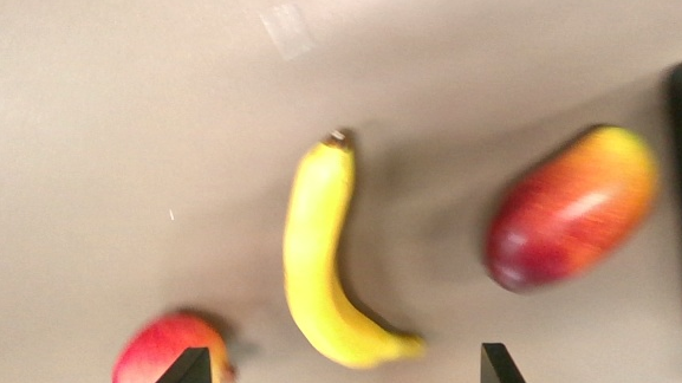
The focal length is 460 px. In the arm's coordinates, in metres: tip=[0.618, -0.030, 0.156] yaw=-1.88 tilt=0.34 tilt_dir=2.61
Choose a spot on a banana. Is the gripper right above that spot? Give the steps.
Banana: pixel (322, 260)
Going straight down, the gripper lands at: (379, 175)
Gap right in the picture ≈ -0.037 m
Gap up in the picture ≈ -0.046 m
Picture right, in the arm's axes = (cos(yaw), sin(yaw)) = (cos(-1.88), sin(-1.88)) = (-0.304, -0.953)
Picture up, in the arm's axes = (-sin(yaw), cos(yaw)) = (0.953, -0.304)
Move = gap right × picture right + gap up × picture up = -0.037 × (-0.304, -0.953) + (-0.046) × (0.953, -0.304) = (-0.033, 0.049) m
Goal = tip + move = (0.618, -0.030) + (-0.033, 0.049) = (0.585, 0.019) m
Length of the move = √((-0.033)² + 0.049²) = 0.059 m
Lined up (within 0.02 m)? 0.059 ≥ 0.02, so no
